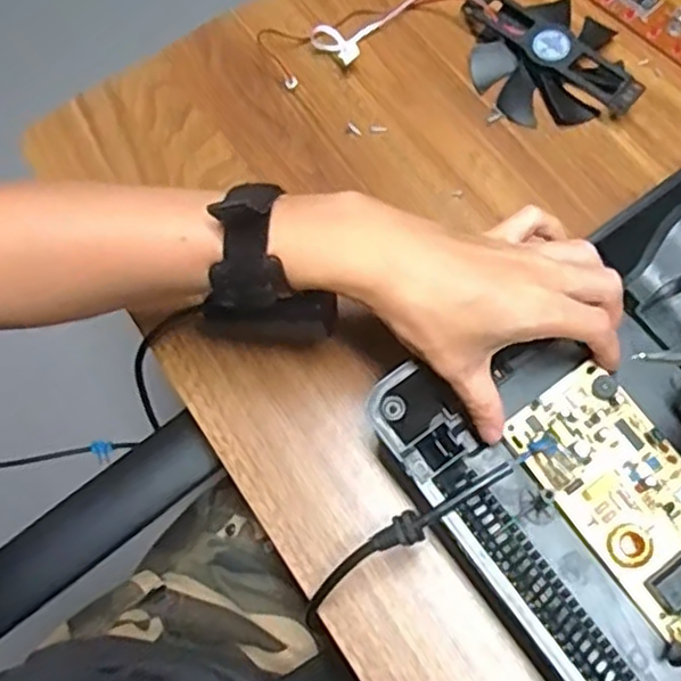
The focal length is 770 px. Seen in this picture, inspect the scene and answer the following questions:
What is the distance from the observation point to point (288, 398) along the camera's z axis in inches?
18.93

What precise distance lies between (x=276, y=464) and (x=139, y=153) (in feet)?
0.812

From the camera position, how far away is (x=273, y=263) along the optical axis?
0.366 meters

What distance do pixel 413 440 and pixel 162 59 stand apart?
1.168ft

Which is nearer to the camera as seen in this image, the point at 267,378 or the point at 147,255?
the point at 147,255

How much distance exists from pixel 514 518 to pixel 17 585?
1.135ft

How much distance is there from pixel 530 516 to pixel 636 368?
0.110 meters

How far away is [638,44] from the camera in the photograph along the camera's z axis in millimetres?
540

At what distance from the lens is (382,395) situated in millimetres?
416

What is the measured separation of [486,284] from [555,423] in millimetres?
99

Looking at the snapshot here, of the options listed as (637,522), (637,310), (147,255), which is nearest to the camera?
(147,255)

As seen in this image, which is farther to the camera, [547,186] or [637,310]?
[547,186]

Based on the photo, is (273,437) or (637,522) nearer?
(637,522)

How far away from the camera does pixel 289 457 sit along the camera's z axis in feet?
1.542

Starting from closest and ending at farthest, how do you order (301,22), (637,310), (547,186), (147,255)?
(147,255) → (637,310) → (547,186) → (301,22)

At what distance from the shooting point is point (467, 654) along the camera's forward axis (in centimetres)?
42.2

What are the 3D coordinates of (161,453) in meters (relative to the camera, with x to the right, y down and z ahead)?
(-0.128, 0.080, 0.561)

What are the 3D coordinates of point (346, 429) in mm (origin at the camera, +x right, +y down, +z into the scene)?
(4, 54, 469)

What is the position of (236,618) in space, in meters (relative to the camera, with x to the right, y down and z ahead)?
(-0.075, 0.202, 0.574)

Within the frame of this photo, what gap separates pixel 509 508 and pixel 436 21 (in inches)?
14.01

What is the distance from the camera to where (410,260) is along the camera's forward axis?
371 mm

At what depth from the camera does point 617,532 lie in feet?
1.322

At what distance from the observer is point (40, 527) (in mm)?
554
